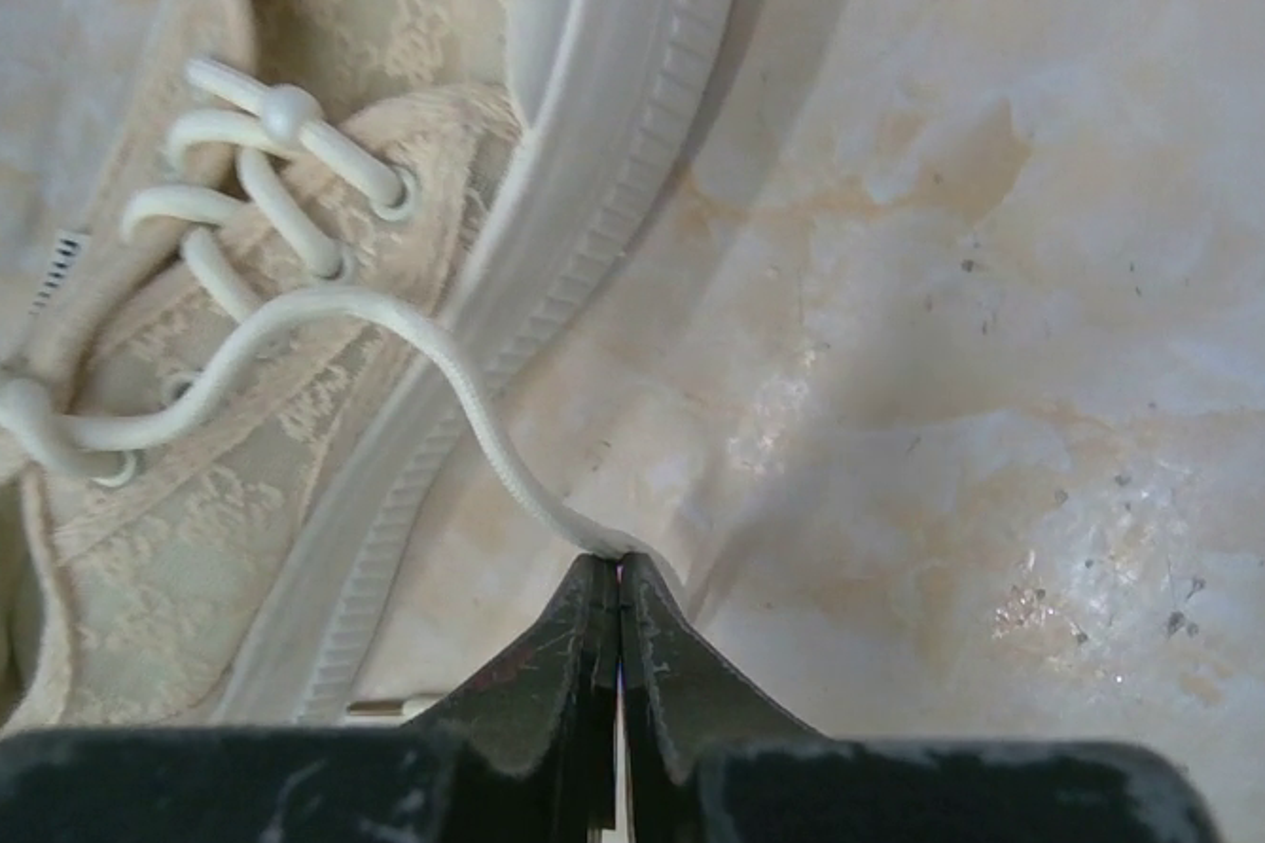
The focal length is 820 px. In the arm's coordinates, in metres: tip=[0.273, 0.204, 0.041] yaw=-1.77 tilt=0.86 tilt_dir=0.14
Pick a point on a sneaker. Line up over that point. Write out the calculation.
Sneaker: pixel (173, 521)
Spot straight below the gripper: (668, 542)
Error right in the picture ~ -0.066 m
Error up in the picture ~ 0.010 m
Picture right, in the arm's axes = (cos(yaw), sin(yaw)) = (cos(-1.77), sin(-1.77)) = (-0.198, -0.980)
Picture up, in the arm's axes = (-sin(yaw), cos(yaw)) = (0.980, -0.198)
Move = error right * picture right + error up * picture up = -0.066 * (-0.198, -0.980) + 0.010 * (0.980, -0.198) = (0.023, 0.063) m
New position = tip + move = (0.273, 0.204) + (0.023, 0.063) = (0.296, 0.267) m
Distance to move = sqrt(0.023**2 + 0.063**2) = 0.067 m
Lined up before the move (within 0.02 m)? 0.067 >= 0.02, so no
